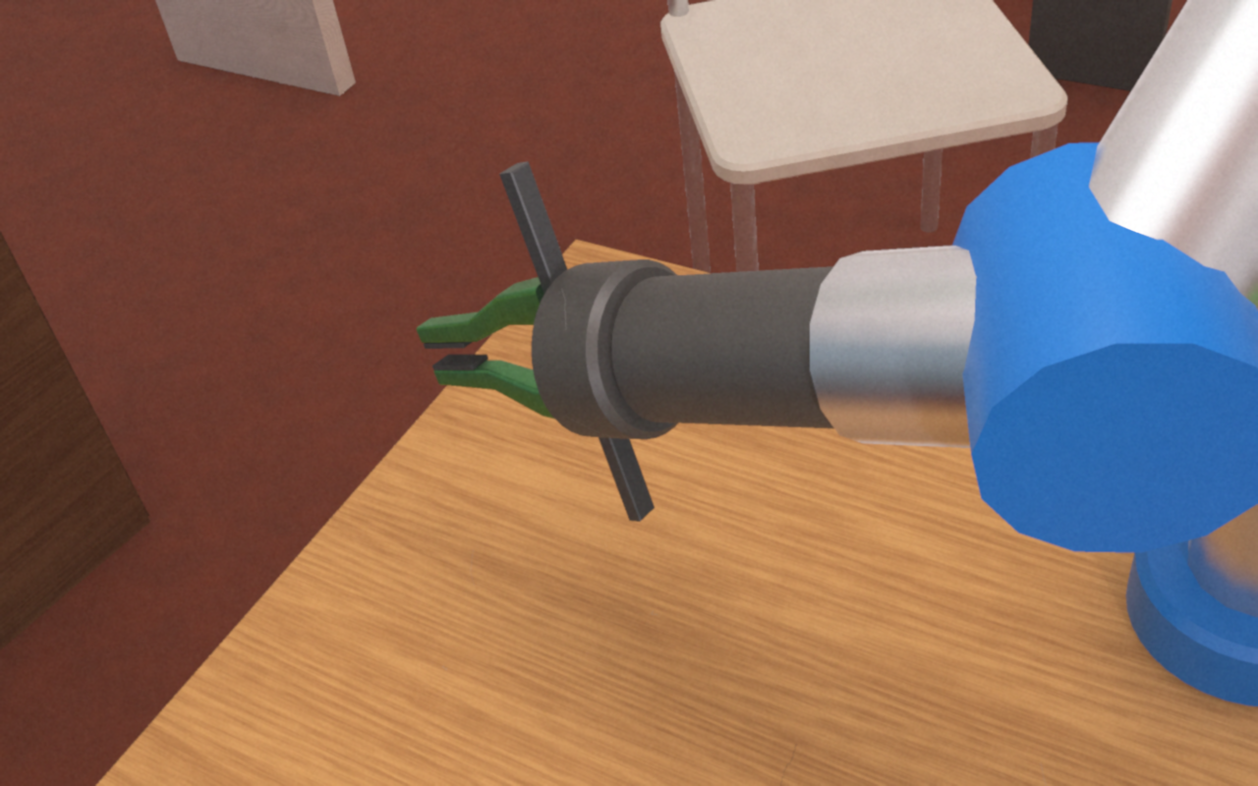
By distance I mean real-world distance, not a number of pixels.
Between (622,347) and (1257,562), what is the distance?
0.868 feet

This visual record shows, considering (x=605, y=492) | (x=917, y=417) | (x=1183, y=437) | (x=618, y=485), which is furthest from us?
(x=605, y=492)

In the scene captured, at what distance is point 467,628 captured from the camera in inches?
23.92

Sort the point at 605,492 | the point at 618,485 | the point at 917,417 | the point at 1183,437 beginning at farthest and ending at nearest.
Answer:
the point at 605,492
the point at 618,485
the point at 917,417
the point at 1183,437

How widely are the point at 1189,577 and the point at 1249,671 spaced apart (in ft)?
0.139

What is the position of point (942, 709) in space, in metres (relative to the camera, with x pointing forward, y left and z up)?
(0.552, -0.126, -0.128)

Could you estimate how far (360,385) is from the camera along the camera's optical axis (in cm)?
210.3

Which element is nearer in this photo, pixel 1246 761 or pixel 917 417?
pixel 917 417

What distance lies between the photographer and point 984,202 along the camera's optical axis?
354 millimetres

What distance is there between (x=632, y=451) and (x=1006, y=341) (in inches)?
7.29

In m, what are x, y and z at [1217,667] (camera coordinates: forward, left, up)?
(0.527, -0.227, -0.106)

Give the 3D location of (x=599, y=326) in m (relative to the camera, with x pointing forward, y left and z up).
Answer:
(0.419, 0.009, 0.020)

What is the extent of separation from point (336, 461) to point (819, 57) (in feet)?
2.903

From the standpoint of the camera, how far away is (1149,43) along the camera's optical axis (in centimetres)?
238.2

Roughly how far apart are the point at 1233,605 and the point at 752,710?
19.2cm

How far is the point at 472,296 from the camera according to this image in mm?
2234

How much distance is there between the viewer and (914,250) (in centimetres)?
37.1

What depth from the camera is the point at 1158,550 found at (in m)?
0.555

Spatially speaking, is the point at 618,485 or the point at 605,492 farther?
the point at 605,492

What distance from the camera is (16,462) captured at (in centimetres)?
171.4

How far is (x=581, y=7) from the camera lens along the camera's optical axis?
2913 mm

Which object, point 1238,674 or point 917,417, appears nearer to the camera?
point 917,417
